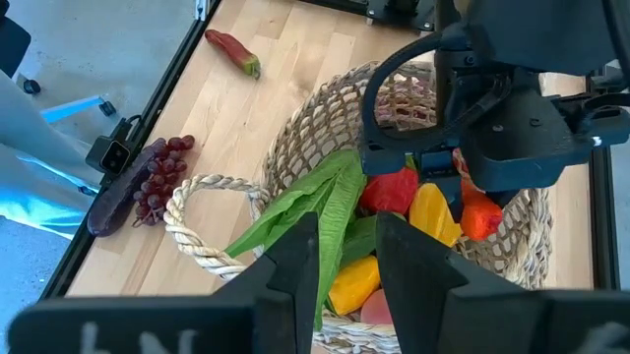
What's the straight distance from point (x=582, y=24) over to point (x=28, y=299)? Use centimeters.
Around 162 cm
How far does the pepper at pixel (x=394, y=192) lie from the point of view of this shot? Use centimeters.
Around 39 cm
the depth at point (x=394, y=244)? Use centimeters.
Around 8 cm
Along the viewing direction, how far away is point (x=2, y=282)? Use centimeters.
Around 116 cm
When you look at this picture and think about how far things are from the camera, which would you say is nearer, point (x=28, y=299) or point (x=225, y=33)?
Point (x=225, y=33)
Please compute the straight-line distance between point (x=232, y=41) and the pepper at pixel (x=394, y=192). Use centimeters.
Around 39 cm
If I drew a straight line from point (x=2, y=282) to point (x=216, y=22), how long would it be? Use centimeters.
Around 131 cm
how far between point (x=225, y=33) and point (x=394, y=244)
Use centimeters.
Around 58 cm
